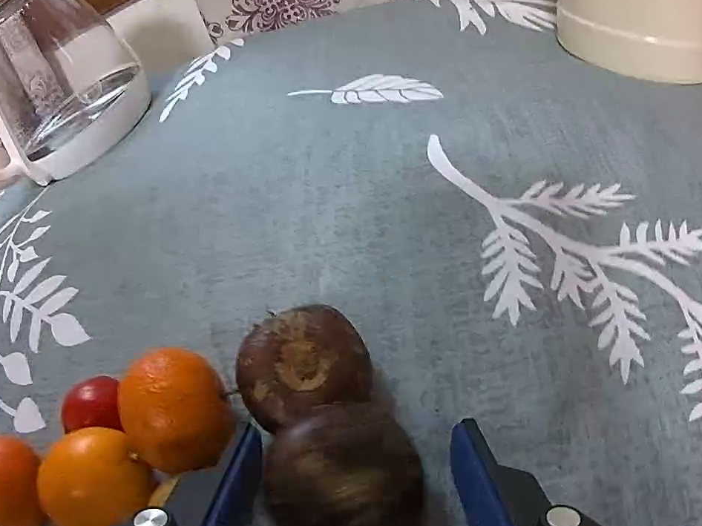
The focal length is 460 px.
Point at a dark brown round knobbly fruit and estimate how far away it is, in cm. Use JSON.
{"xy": [299, 362], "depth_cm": 13.0}
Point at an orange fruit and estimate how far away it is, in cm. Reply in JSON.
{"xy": [175, 412], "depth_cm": 12.1}
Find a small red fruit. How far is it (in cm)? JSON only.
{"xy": [89, 406], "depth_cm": 14.2}
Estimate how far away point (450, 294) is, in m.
0.15
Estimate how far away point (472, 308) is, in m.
0.15
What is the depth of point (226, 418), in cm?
13.1
